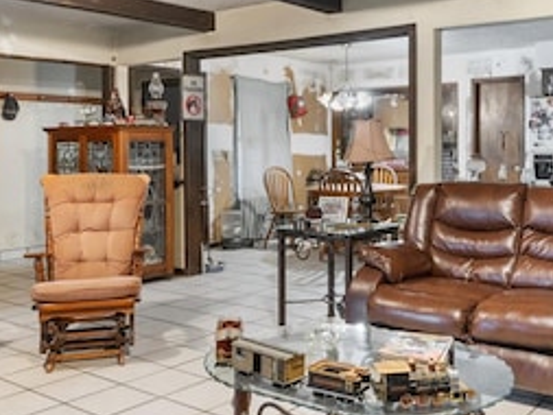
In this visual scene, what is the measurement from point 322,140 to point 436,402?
324 inches

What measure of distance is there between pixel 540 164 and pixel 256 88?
12.5 feet

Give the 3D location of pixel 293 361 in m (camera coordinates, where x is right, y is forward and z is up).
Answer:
(0.06, 2.03, -0.48)

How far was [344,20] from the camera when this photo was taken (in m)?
5.09

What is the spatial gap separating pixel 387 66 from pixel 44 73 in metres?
4.61

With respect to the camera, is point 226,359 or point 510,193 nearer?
point 226,359

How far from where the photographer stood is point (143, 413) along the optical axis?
9.87 feet

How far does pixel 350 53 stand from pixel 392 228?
16.9ft

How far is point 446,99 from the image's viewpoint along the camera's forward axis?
8.32 meters

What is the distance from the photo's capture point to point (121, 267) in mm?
4136

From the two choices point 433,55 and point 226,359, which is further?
point 433,55

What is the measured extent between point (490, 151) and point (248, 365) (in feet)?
21.7

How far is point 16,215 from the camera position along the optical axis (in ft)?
24.2

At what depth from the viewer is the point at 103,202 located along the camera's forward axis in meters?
4.21

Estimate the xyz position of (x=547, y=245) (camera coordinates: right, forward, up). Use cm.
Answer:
(152, 346, -21)

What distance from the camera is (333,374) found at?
1.92 meters

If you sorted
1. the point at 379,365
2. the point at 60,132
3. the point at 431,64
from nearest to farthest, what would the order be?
the point at 379,365 → the point at 431,64 → the point at 60,132

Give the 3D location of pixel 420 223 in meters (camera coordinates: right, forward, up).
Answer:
(0.92, 3.99, -0.10)

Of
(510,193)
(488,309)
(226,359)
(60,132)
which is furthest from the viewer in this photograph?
(60,132)

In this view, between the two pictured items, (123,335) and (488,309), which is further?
(123,335)

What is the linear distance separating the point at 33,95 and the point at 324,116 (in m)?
4.17

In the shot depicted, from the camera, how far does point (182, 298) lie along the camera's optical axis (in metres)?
5.51

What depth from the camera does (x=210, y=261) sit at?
7.02m
